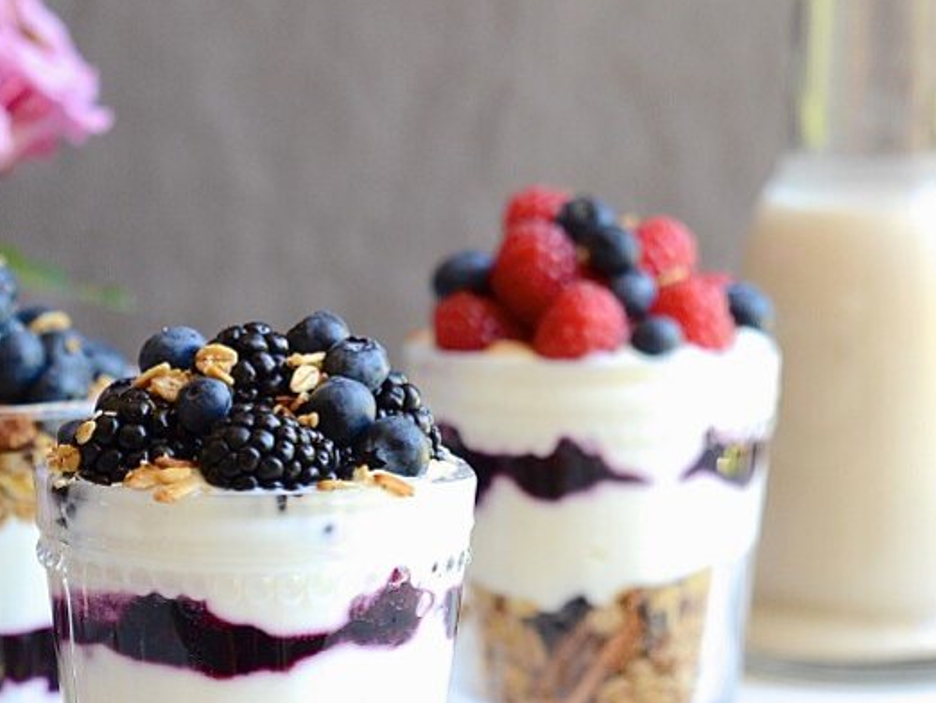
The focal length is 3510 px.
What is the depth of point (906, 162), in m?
0.856
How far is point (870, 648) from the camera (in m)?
0.846
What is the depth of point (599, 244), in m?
0.756
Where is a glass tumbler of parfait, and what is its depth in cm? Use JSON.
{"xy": [253, 664], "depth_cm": 62.2}
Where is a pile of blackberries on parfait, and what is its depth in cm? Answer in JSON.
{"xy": [257, 411], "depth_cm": 62.6}
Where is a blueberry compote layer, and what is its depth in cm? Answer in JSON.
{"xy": [241, 641], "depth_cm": 62.2}
